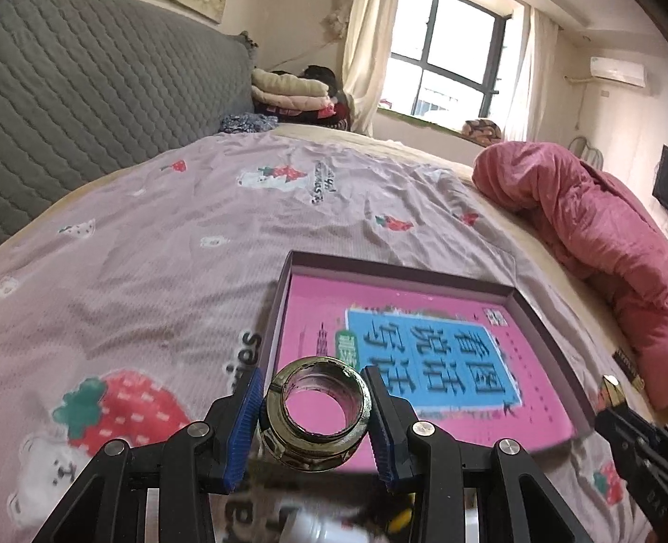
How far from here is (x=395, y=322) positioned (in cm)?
28.5

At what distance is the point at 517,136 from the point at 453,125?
767 millimetres

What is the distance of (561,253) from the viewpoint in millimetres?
658

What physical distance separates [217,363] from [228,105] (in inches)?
54.52

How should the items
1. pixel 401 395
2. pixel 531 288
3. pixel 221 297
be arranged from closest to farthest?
pixel 401 395, pixel 221 297, pixel 531 288

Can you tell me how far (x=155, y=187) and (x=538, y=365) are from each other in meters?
0.654

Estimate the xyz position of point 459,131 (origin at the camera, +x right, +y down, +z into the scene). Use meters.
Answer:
(1.328, -1.493, 2.614)

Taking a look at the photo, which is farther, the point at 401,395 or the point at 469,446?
the point at 401,395

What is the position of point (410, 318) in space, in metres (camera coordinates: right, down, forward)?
(0.080, 0.048, 0.295)

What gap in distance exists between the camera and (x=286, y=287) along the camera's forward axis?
11.46 inches

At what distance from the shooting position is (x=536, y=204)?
777 millimetres

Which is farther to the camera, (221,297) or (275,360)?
(221,297)

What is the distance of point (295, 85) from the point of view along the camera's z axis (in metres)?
1.562

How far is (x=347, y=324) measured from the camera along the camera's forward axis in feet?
0.893

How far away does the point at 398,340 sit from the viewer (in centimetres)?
26.3

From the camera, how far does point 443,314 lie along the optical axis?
0.312m

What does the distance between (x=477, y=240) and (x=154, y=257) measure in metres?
0.563
